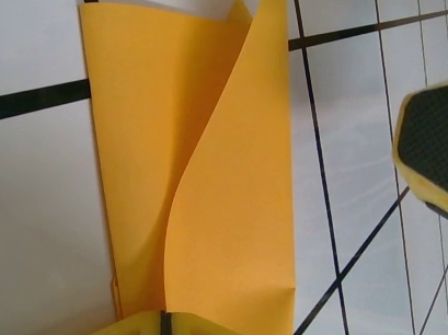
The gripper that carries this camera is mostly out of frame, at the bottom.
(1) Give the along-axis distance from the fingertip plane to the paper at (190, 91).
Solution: ~41 millimeters
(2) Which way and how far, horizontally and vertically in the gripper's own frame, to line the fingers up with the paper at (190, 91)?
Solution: right by 6 millimeters, up by 42 millimeters
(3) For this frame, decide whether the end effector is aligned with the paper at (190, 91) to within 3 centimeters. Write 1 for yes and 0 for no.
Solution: 0
